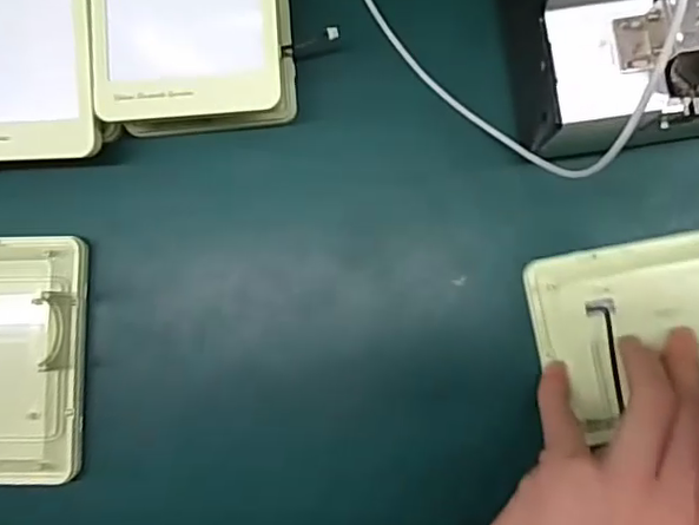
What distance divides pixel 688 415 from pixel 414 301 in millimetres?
146

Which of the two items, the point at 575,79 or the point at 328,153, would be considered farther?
the point at 328,153

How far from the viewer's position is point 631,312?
13.81 inches

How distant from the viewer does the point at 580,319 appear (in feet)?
1.137

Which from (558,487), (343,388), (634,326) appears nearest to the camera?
(558,487)

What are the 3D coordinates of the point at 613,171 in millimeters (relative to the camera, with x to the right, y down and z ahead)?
(153, -53, 376)

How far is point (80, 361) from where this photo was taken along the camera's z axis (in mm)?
373

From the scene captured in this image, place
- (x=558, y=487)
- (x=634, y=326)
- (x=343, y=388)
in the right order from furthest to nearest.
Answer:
(x=343, y=388), (x=634, y=326), (x=558, y=487)

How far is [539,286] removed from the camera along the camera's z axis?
35.9 cm

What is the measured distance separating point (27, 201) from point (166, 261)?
0.092 meters

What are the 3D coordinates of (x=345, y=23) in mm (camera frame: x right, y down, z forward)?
(-2, -140, 381)

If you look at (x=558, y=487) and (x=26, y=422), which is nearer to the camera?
(x=558, y=487)

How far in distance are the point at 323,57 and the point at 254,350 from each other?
0.175 m

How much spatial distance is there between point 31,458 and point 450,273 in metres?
0.248

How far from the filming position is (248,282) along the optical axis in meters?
0.375

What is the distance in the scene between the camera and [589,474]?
0.909 feet

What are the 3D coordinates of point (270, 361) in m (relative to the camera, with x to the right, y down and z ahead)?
(-0.045, 0.056, 0.380)

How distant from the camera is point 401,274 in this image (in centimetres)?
37.5

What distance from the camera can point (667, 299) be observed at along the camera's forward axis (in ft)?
1.152

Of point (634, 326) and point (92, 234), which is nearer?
point (634, 326)

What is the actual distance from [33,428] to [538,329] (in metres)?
0.276

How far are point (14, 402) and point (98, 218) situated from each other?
111mm

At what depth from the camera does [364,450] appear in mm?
389
